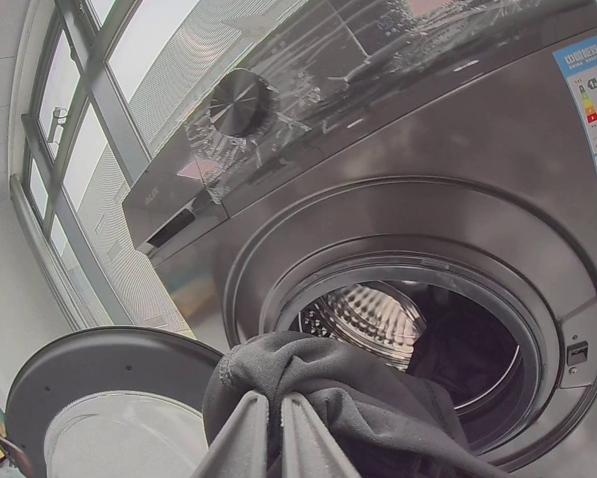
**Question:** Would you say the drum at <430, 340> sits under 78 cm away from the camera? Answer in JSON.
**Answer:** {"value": true}

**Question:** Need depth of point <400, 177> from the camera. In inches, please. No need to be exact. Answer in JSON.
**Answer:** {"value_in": 8}

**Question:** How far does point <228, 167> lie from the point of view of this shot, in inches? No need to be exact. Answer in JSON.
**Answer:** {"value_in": 10}

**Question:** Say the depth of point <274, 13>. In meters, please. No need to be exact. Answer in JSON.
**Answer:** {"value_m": 0.76}

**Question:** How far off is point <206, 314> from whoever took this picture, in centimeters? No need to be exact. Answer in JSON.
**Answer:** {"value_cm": 37}

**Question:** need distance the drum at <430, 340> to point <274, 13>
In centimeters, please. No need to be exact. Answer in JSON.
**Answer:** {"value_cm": 106}

